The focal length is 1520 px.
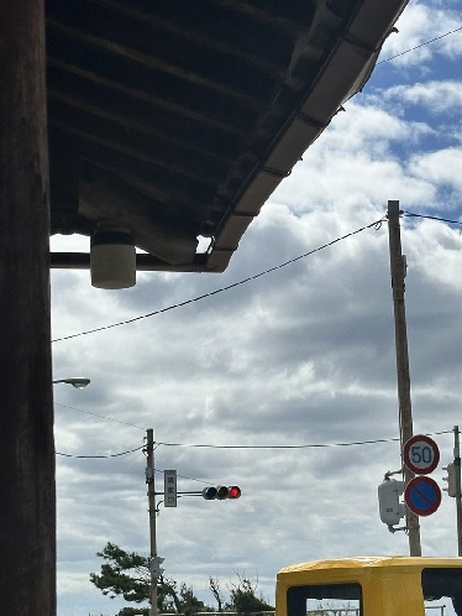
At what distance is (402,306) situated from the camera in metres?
23.5

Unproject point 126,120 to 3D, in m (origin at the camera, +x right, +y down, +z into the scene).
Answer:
(-0.40, -0.72, 5.94)

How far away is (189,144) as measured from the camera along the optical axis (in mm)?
5993

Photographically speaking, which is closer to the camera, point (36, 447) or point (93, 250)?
point (36, 447)

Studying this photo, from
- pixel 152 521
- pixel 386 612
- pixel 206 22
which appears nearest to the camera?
pixel 206 22

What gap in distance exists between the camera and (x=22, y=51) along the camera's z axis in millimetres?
2977

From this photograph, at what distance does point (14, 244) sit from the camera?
114 inches

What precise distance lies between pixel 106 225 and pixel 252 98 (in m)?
1.60

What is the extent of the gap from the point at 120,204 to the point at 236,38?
69.1 inches

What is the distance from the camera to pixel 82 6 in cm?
523

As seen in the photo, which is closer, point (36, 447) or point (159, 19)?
point (36, 447)

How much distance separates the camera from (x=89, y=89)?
584cm

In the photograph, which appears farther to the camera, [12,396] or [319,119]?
[319,119]

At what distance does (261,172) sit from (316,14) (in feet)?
3.70

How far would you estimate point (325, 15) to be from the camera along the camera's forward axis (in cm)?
466

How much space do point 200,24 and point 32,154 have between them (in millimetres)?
2237

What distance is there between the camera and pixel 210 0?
495 centimetres

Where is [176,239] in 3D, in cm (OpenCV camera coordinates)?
(-25, -31, 698)

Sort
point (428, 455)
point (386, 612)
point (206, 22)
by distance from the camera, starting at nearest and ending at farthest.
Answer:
point (206, 22), point (386, 612), point (428, 455)

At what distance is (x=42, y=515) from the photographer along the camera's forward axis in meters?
2.82

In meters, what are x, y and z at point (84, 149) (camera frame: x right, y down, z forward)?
(-0.61, -0.66, 6.45)

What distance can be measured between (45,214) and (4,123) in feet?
0.61

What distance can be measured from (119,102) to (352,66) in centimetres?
139
